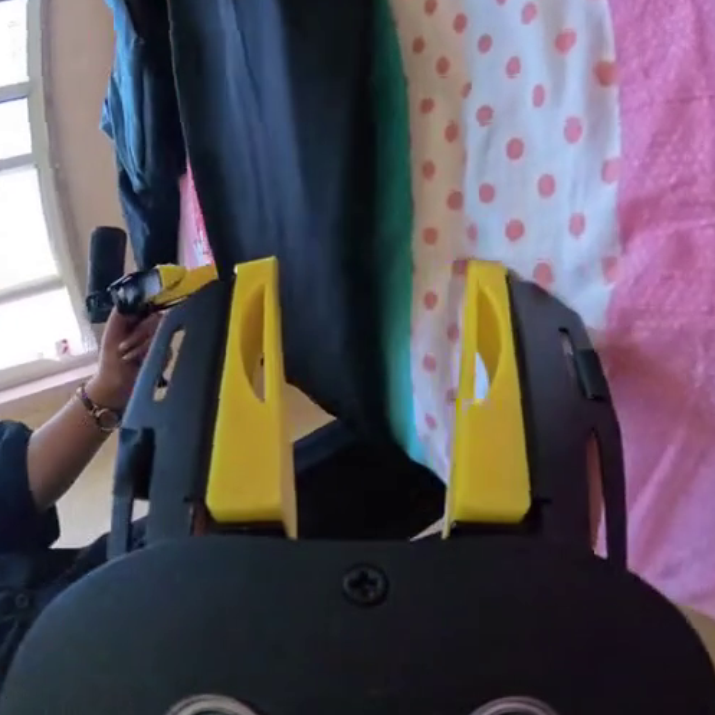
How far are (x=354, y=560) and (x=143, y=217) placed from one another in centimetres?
74.0

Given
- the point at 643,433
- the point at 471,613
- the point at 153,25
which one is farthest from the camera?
the point at 153,25

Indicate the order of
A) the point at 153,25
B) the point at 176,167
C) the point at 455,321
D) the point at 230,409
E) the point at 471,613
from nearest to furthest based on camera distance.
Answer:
the point at 471,613 → the point at 230,409 → the point at 455,321 → the point at 153,25 → the point at 176,167

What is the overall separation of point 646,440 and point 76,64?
5.971ft

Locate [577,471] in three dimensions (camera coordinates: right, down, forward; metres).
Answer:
(0.041, 0.023, 0.068)

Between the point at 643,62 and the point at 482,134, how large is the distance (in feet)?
0.226

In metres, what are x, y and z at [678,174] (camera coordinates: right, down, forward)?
(0.087, -0.045, 0.079)

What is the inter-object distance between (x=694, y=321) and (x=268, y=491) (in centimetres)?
11.2

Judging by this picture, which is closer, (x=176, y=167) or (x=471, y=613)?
(x=471, y=613)

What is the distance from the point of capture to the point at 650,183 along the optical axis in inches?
3.42

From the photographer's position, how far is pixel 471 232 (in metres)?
0.154

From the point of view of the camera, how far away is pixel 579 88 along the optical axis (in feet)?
0.315

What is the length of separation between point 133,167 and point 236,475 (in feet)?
2.325

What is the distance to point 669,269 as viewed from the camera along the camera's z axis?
0.089 m

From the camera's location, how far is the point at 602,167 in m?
0.099

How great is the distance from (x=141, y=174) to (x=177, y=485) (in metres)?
0.683

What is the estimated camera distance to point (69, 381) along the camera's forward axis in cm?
139.5

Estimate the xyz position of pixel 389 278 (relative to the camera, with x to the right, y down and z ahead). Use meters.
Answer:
(0.016, -0.041, 0.205)

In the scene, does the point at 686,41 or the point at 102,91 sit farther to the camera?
the point at 102,91

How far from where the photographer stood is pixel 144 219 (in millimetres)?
629

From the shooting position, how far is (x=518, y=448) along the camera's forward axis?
0.238 feet

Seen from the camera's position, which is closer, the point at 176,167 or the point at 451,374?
the point at 451,374

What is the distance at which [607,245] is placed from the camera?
4.11 inches
